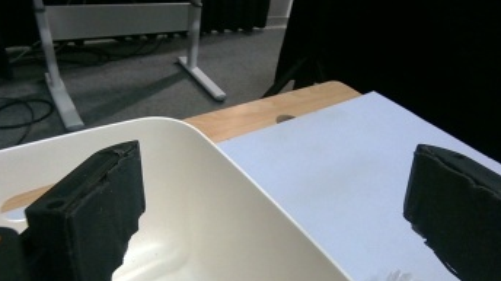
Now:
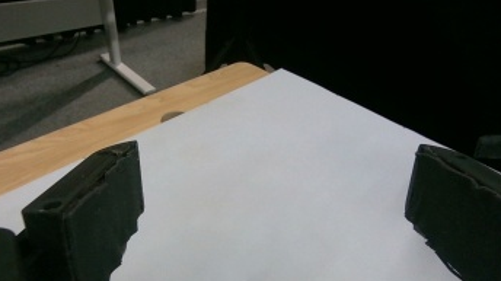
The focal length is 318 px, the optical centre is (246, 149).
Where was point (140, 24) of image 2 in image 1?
[214, 33]
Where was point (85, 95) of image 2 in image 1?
[163, 91]
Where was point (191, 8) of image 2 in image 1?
[261, 24]
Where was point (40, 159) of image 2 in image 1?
hidden
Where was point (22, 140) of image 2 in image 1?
[109, 123]
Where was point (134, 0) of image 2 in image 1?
[213, 12]
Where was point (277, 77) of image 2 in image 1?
[370, 98]
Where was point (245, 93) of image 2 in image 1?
[345, 108]
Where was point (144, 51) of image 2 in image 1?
[216, 59]
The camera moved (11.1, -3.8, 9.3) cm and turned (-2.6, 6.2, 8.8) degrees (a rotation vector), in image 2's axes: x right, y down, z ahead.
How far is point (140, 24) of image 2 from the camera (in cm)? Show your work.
Match in image 1: (214, 33)
Lens distortion: small
Without the rotation = (214, 33) rotated by (2.6, -6.2, -8.8) degrees = (159, 23)
Shift in x = 159 − 140 = 19 px
Pixels from centre = 159 − 246 = -87 px
Depth = (focal length × move right − pixels from centre × move ahead) ÷ shift = (318 × 11.1 − (-87) × 9.3) ÷ 19 = (3529.8 − (-809.1)) ÷ 19 = 4338.9 ÷ 19 = 228.4 cm
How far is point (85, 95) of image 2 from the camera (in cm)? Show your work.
Match in image 1: (163, 91)
Lens distortion: small
Without the rotation = (163, 91) rotated by (2.6, -6.2, -8.8) degrees = (115, 90)
Shift in x = 115 − 85 = 30 px
Pixels from centre = 115 − 246 = -131 px
Depth = (focal length × move right − pixels from centre × move ahead) ÷ shift = (318 × 11.1 − (-131) × 9.3) ÷ 30 = (3529.8 − (-1218.3)) ÷ 30 = 4748.1 ÷ 30 = 158.3 cm
